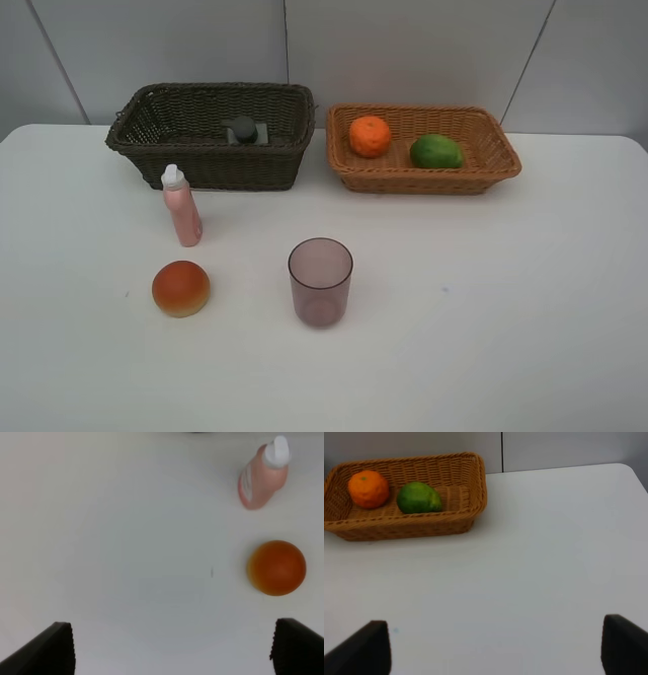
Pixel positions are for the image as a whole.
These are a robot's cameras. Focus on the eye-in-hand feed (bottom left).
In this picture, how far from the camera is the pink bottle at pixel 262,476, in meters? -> 0.339 m
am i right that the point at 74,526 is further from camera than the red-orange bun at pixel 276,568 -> yes
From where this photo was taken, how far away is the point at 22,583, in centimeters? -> 43.1 cm
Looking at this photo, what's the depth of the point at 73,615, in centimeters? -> 42.2 cm
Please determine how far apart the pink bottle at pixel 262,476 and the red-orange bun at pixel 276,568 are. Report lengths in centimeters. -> 10.7 cm
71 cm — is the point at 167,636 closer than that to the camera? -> yes
